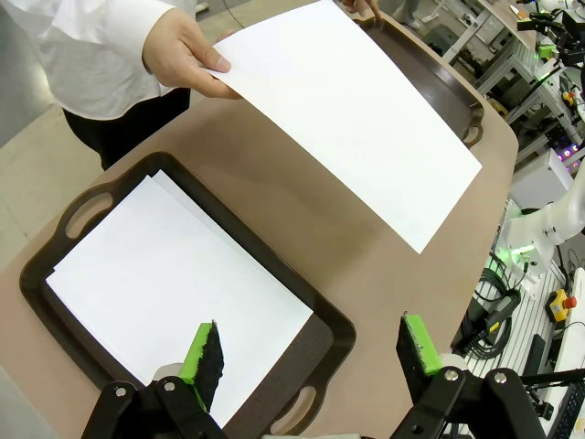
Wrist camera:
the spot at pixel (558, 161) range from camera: 166.2 cm
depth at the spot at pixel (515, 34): 138.2 cm
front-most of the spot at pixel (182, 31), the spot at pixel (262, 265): the spot at pixel (182, 31)
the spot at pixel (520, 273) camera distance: 80.2 cm
